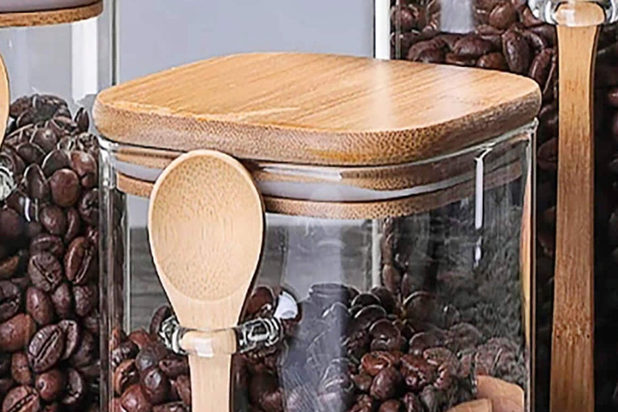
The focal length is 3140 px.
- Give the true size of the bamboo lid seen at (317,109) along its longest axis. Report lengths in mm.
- 101mm
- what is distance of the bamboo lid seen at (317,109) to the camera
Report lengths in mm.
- 713mm
